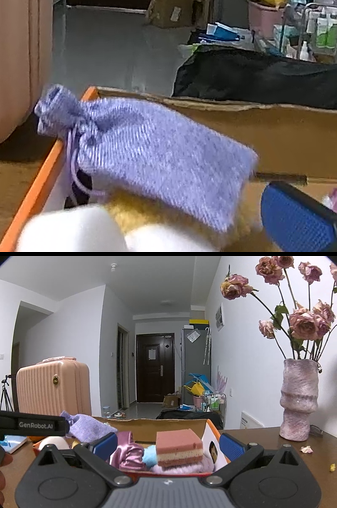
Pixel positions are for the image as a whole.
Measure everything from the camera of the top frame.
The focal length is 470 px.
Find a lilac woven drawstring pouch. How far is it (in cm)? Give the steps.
Position in the image: (148, 159)
Endpoints: (36, 108), (241, 189)
Apparent size = √((241 - 36)² + (189 - 108)²) = 220 px
Physical size ≈ 12.1 cm
Distance from the camera = focal length × physical size / apparent size = 470 × 12.1 / 220 = 25.9 cm
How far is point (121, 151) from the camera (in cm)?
24.5
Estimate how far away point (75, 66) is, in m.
3.07
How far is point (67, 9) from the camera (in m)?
4.62
